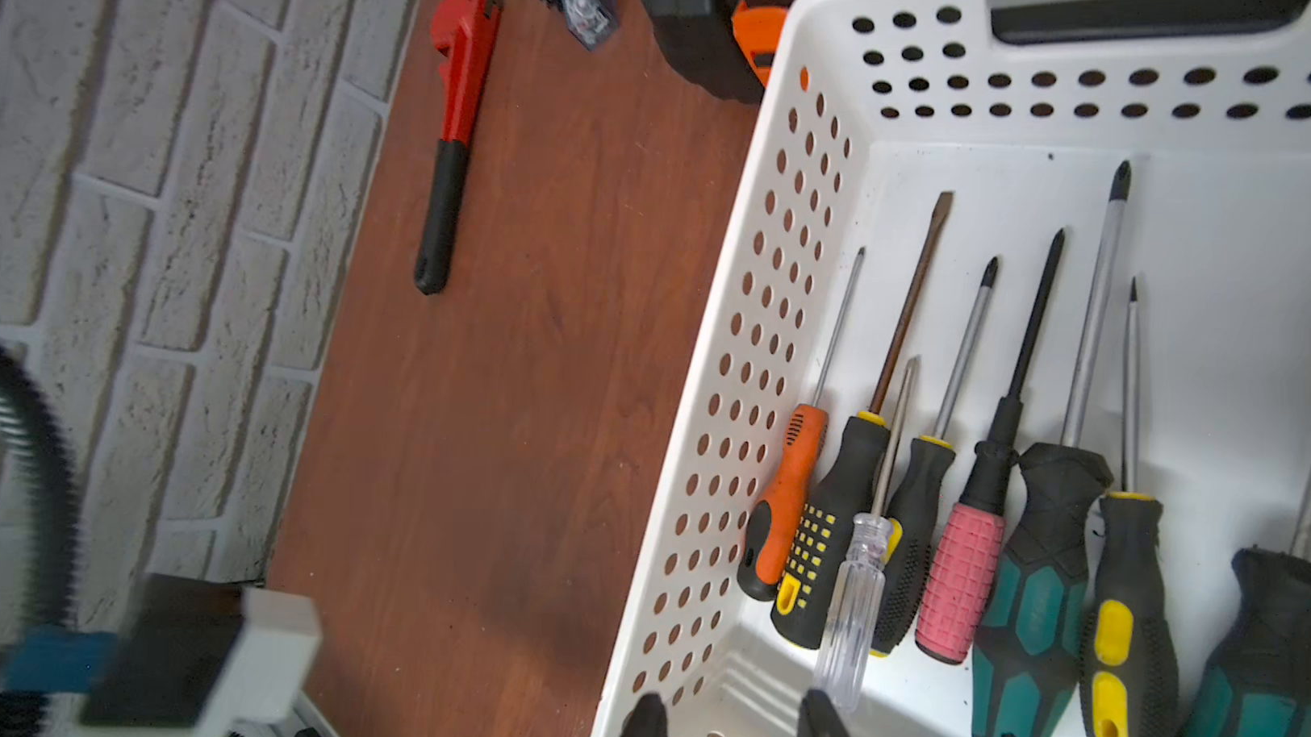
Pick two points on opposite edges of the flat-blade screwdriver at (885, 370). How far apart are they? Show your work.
Actual span ≈ 19.1 cm
Opposite edges: (788, 640), (950, 192)
Span in the image = √((950 − 788)² + (640 − 192)²) = 476 px
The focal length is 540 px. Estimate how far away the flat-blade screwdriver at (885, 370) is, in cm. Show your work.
Distance from the camera = focal length × actual span ÷ span in the image = 540 × 19.1 ÷ 476 = 21.7 cm
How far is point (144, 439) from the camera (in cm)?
46.9
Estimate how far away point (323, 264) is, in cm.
54.4
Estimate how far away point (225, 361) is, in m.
0.50
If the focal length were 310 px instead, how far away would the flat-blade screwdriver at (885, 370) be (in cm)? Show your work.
Distance from the camera = focal length × actual span ÷ span in the image = 310 × 19.1 ÷ 476 = 12.4 cm
